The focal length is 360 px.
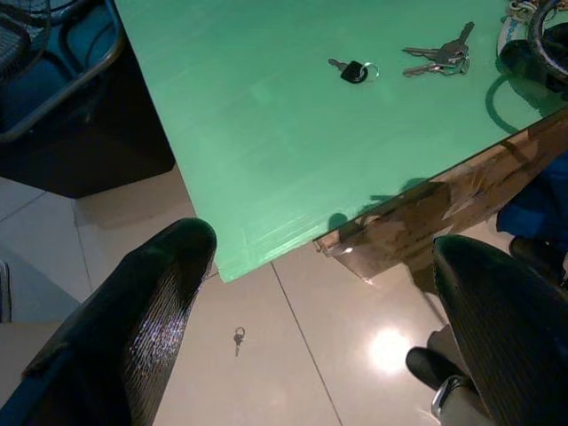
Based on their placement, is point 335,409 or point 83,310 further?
point 335,409

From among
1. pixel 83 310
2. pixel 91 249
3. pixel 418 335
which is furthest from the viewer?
pixel 91 249

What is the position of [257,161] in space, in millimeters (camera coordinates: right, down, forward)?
(-28, -50, 329)

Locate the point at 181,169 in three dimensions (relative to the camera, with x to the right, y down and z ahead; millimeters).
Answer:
(-104, -46, 347)

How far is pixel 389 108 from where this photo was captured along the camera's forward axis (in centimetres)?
30.7

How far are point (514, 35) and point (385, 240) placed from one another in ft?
0.789

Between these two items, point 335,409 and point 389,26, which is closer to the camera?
point 389,26

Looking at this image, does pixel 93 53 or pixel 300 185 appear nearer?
pixel 300 185

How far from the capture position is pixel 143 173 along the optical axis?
95.4cm

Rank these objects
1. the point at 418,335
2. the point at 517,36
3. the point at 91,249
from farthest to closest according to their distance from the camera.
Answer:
the point at 91,249
the point at 418,335
the point at 517,36

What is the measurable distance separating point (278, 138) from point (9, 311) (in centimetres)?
109.8

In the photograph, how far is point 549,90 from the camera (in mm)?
278

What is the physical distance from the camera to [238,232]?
0.319 m

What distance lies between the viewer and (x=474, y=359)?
3.14 inches

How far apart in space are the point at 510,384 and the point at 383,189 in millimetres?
237

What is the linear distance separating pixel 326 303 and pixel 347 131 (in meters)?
0.559

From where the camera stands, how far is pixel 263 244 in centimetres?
31.1

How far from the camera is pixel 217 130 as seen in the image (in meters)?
0.346

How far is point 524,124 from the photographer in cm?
27.9

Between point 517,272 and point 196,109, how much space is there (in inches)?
13.36

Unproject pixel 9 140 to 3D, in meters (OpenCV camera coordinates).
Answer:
(-0.608, -0.168, 0.767)

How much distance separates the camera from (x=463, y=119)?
29.0 cm

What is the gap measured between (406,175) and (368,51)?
4.82 inches
